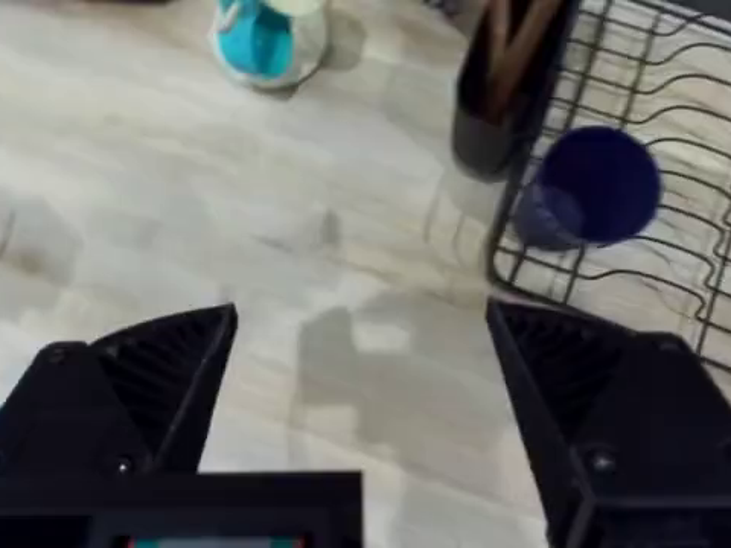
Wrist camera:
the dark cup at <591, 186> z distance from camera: 42 cm
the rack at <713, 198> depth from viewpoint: 47 cm
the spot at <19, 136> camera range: 47 cm
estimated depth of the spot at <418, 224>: 47 cm
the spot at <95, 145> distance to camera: 47 cm
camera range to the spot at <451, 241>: 47 cm
